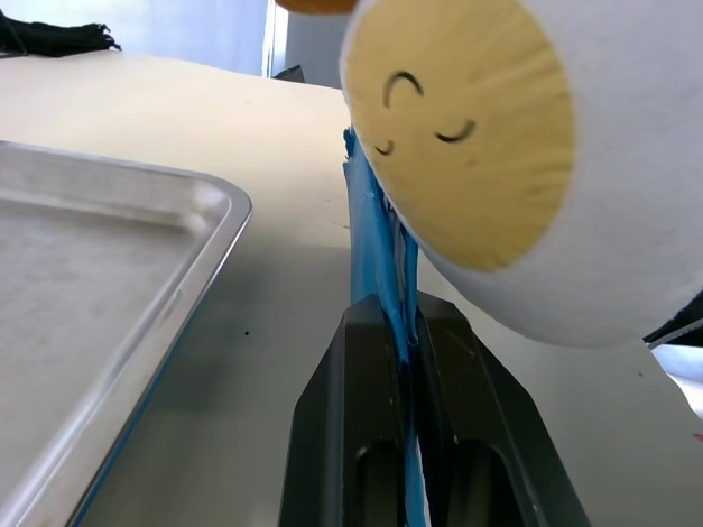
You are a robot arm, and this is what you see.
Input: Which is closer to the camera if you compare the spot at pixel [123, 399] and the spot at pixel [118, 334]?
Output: Depth-wise, of the spot at pixel [123, 399] and the spot at pixel [118, 334], the nearer is the spot at pixel [123, 399].
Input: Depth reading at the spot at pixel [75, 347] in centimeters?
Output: In camera coordinates, the spot at pixel [75, 347] has a depth of 16.3 centimeters.
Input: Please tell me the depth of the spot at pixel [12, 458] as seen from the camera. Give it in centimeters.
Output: Looking through the camera, the spot at pixel [12, 458] is about 12.5 centimeters away.
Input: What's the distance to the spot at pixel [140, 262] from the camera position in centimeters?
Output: The camera is separated from the spot at pixel [140, 262] by 21.4 centimeters.
